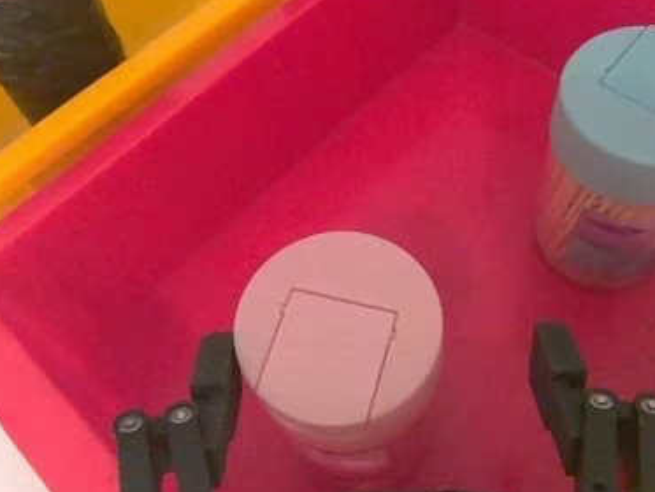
Query: Give me the range from the camera to the pink-lidded jar located at (339,334). [centimeters]
Result: 16 cm
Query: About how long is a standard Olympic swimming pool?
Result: 50 metres
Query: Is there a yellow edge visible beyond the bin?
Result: Yes, a yellow edge runs across the upper left.
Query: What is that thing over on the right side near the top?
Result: A container with a light blue lid
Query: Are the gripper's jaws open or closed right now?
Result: The gripper is open.
